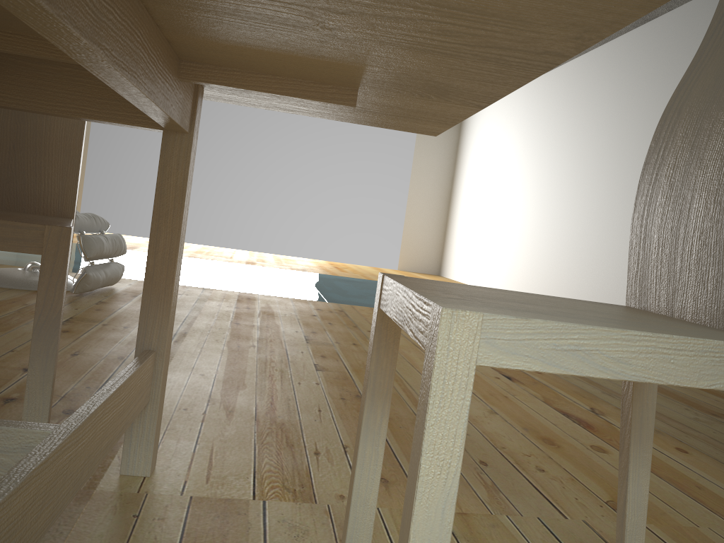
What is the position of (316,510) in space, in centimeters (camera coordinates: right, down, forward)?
(-8, 45, 110)

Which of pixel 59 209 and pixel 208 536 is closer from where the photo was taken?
pixel 208 536

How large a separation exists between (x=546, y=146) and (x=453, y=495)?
20.7ft

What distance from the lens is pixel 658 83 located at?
472 centimetres

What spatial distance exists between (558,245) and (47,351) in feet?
17.9

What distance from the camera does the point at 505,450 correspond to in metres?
1.58

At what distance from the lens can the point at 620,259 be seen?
491 cm

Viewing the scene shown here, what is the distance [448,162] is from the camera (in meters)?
9.46

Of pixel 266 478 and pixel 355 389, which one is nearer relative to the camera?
pixel 266 478

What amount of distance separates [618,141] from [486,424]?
4048 mm

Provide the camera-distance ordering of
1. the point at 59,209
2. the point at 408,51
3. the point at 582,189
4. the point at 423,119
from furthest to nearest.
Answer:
the point at 582,189
the point at 59,209
the point at 423,119
the point at 408,51

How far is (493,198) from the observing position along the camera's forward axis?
773 centimetres

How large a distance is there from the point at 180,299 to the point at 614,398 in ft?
7.26

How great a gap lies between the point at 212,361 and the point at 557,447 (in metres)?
1.11

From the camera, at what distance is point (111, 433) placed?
88 centimetres

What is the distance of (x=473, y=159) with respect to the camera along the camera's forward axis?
8.68 metres

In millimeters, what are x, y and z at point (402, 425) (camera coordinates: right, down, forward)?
(109, 461, 1673)

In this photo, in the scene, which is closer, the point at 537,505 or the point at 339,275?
the point at 537,505

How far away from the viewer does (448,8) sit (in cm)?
60

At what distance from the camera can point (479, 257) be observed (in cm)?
795

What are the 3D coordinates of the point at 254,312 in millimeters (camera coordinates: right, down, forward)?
(-564, 315, 3281)

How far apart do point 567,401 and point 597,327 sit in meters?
1.75

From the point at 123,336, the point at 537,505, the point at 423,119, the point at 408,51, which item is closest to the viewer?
the point at 408,51
